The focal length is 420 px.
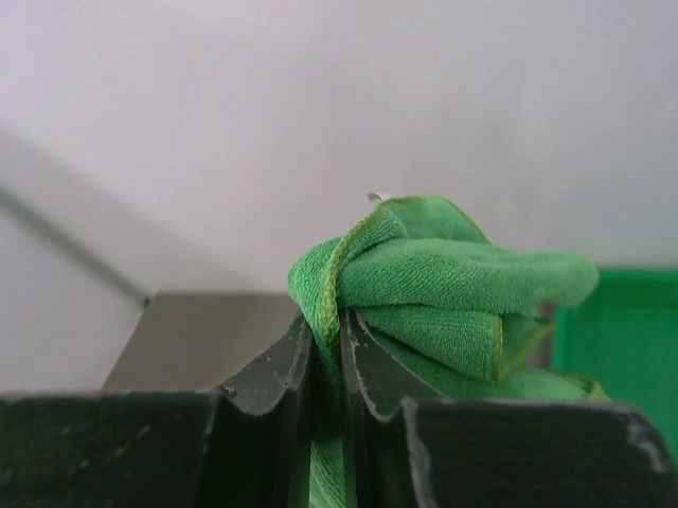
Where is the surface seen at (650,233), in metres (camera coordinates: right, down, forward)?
(0.313, -0.024, 0.411)

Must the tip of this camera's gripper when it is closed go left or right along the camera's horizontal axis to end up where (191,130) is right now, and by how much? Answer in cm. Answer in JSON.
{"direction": "left", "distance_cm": 16.9}

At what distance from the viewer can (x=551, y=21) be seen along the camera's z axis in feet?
0.936

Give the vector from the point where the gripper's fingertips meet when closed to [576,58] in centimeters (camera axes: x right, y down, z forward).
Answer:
(17.8, -16.6, 15.1)

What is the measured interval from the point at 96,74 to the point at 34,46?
0.232 feet

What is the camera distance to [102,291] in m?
0.852

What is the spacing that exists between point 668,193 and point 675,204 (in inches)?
0.69

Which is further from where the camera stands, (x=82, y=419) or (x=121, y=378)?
(x=121, y=378)

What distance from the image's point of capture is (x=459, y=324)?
0.127m

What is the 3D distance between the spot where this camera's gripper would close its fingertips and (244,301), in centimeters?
63.3

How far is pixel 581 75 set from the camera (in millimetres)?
309

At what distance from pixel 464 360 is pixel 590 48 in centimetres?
28.2

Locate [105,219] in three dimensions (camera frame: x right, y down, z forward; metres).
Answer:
(-0.417, -0.068, 0.735)

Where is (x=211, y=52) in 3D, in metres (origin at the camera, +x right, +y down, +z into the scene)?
(-0.120, -0.193, 0.386)

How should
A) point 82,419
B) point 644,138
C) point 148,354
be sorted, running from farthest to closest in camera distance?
point 148,354, point 644,138, point 82,419

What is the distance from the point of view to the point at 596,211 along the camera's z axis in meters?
0.408

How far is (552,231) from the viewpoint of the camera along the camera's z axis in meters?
0.449

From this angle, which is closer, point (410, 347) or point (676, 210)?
point (410, 347)

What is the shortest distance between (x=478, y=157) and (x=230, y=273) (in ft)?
1.686

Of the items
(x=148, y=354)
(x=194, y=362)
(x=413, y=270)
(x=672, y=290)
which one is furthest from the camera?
(x=148, y=354)

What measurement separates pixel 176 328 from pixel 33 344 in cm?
24.9

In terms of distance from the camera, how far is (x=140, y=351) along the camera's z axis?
0.791m

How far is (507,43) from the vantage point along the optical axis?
30.6cm

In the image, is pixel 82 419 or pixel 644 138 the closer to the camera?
pixel 82 419

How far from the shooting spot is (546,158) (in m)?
0.376

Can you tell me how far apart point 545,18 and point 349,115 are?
179 mm

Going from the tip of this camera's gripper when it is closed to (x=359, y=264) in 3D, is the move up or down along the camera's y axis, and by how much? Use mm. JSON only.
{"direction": "up", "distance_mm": 18}
